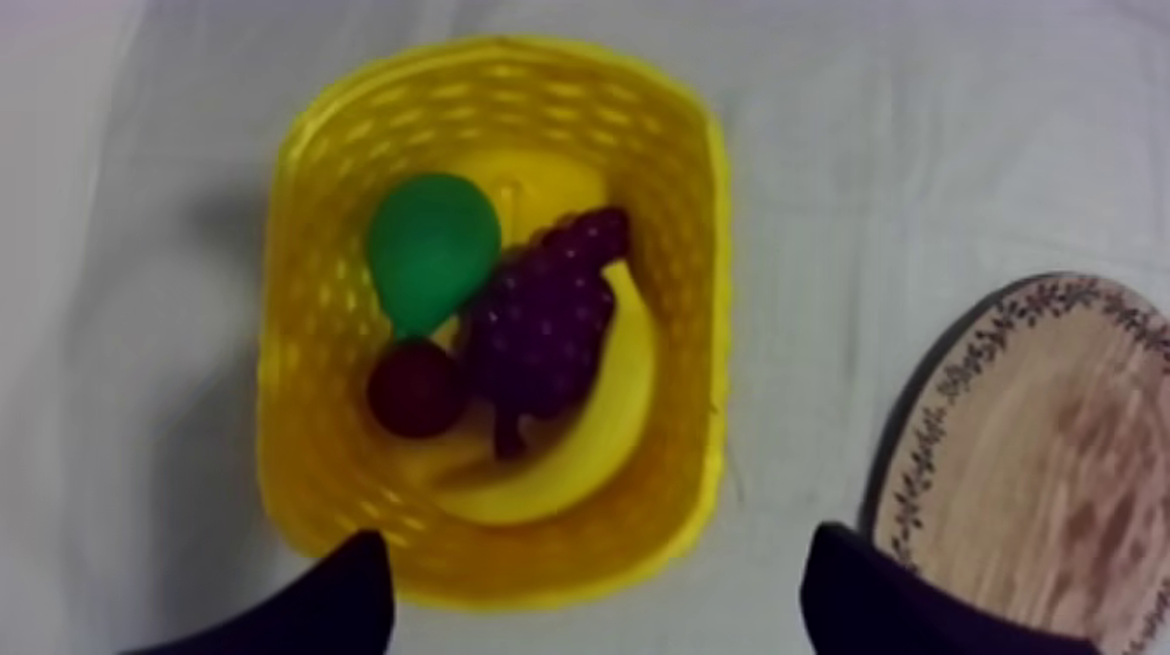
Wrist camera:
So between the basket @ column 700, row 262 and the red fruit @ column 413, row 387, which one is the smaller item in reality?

the red fruit

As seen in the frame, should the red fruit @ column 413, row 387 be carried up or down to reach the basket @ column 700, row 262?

up

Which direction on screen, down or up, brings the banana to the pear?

up

